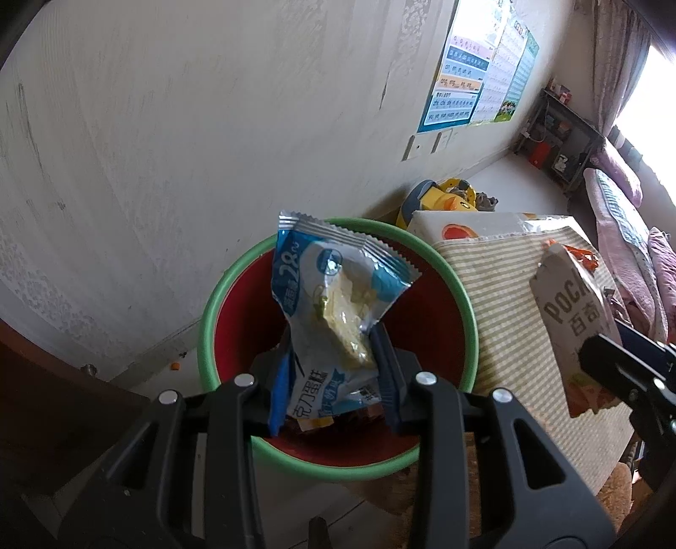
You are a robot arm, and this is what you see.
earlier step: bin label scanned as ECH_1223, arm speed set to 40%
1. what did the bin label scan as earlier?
the bin label scanned as ECH_1223.
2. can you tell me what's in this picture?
a black gripper is holding a blue and white snack packet over a red bin with a green rim, next to a cloth-covered table, with posters on the wall and a second gripper holding another packet on the right.
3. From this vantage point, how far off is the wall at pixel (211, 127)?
29.0 centimeters
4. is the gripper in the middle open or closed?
it's closed around a blue and white packet.
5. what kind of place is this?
a room in a home
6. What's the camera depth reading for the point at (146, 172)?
26.4 centimeters
